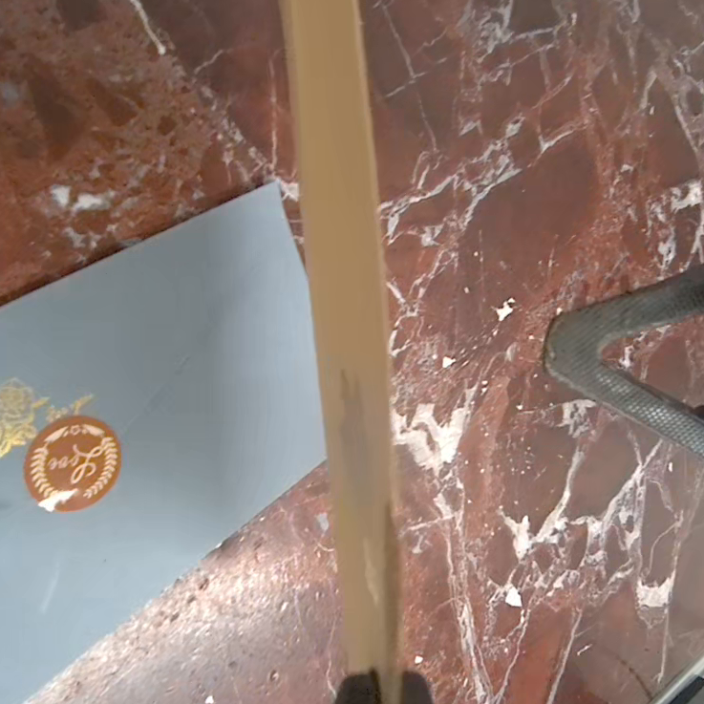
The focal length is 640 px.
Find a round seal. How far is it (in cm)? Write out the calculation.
Location: (74, 455)
Edge pixels: (72, 416), (72, 510)
Span in the image = 510 - 416 = 94 px
True span ≈ 2.9 cm
Depth = focal length · true span / span in the image = 640 · 2.9 / 94 = 19.7 cm
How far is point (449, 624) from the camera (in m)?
0.346
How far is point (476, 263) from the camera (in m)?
0.336
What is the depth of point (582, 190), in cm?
39.3
